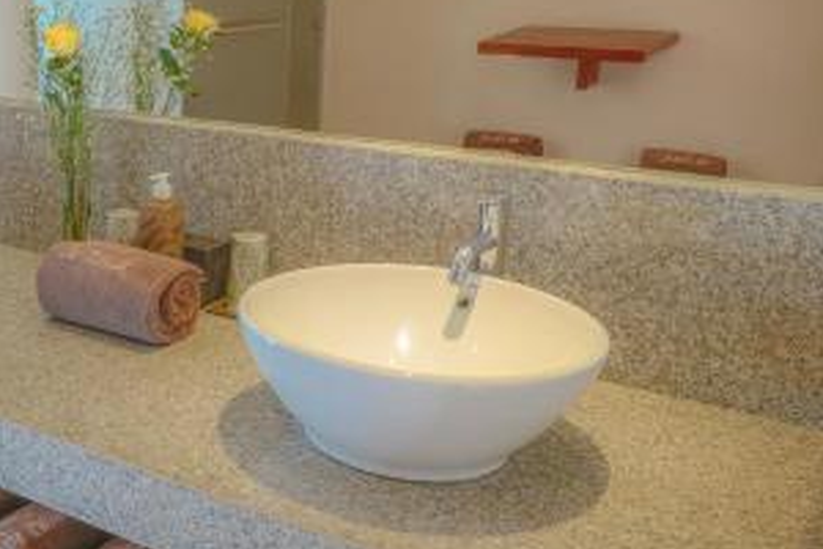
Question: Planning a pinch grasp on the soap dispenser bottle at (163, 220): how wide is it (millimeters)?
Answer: 61 millimeters

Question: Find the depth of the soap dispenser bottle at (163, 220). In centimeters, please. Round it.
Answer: 240 centimeters

